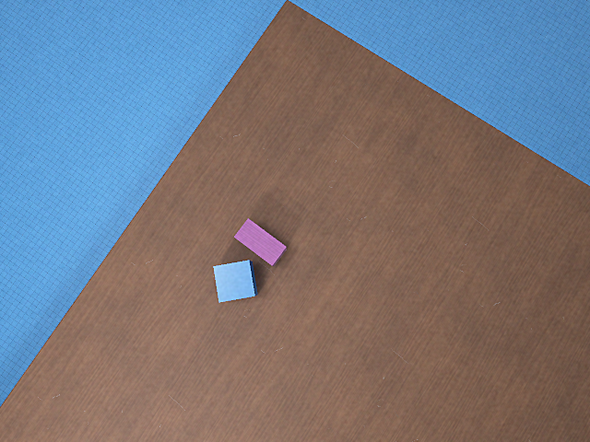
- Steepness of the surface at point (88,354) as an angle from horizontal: 0 deg
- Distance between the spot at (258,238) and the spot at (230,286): 3.1 inches
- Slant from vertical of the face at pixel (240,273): 90 deg
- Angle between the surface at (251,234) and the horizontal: 0 deg
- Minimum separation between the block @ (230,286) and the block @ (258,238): 0.5 inches
